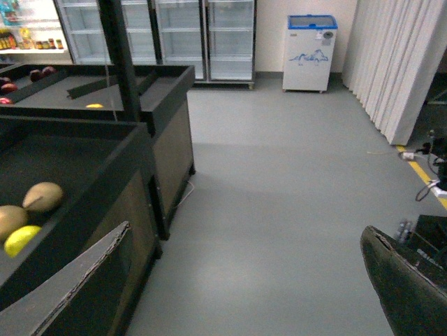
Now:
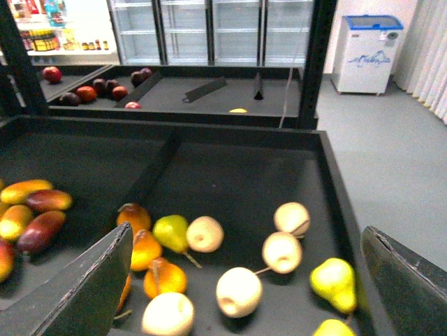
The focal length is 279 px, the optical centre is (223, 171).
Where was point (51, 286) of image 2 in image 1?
on the gripper
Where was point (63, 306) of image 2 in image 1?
on the gripper
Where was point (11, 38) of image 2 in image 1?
out of view
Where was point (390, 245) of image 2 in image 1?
on the gripper
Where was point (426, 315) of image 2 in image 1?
on the gripper
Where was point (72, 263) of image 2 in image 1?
on the gripper
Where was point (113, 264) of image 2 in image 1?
on the gripper
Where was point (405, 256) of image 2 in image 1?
on the gripper
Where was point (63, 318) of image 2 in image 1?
on the gripper
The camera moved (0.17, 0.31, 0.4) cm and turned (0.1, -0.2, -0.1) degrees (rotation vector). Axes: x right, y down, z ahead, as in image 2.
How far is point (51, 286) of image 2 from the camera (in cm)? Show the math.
Same point in image 1: it moves with the camera, so can't triangulate
Depth by eye ≈ 6.8 cm
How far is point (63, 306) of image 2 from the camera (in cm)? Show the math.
Same point in image 1: it moves with the camera, so can't triangulate
Depth by eye ≈ 6.3 cm
